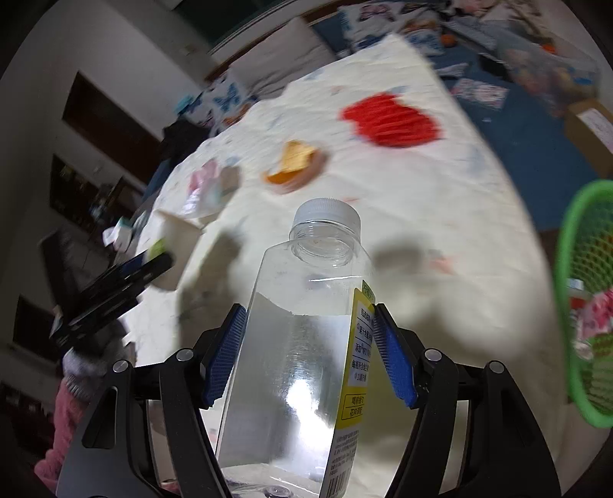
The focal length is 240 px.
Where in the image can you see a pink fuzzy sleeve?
[63, 429]

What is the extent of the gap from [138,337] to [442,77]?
1.277 metres

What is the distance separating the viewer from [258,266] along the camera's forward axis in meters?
0.254

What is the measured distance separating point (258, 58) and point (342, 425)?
5.460ft

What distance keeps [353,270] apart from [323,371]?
5.2cm

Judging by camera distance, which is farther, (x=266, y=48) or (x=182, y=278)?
(x=266, y=48)

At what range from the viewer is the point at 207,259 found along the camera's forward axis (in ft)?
1.031

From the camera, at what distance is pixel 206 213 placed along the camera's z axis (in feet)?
1.124

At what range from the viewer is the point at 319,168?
0.276 metres

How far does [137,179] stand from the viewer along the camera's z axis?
2.353 m

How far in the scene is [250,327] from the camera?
10.8cm

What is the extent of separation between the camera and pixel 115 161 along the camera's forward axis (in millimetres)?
2042

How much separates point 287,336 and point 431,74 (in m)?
0.374

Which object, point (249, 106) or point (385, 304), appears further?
point (249, 106)

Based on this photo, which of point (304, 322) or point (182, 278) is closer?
point (304, 322)

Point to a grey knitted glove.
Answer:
(86, 368)

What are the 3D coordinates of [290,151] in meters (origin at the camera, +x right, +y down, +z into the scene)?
(-0.021, -0.117, 0.273)

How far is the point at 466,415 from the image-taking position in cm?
9.8

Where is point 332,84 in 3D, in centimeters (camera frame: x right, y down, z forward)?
(4.5, -30.7, 37.0)
